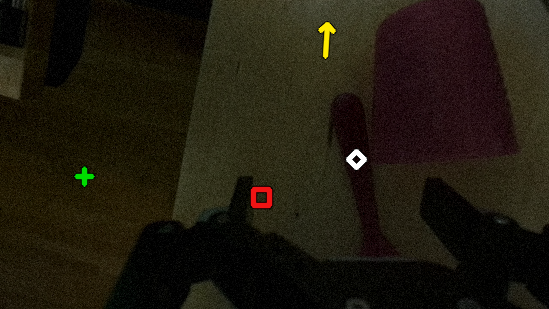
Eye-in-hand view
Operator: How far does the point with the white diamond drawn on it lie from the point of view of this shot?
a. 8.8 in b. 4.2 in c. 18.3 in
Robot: a
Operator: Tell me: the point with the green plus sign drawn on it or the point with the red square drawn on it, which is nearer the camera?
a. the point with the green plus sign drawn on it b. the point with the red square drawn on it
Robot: b
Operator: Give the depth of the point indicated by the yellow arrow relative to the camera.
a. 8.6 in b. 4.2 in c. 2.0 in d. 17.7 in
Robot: a
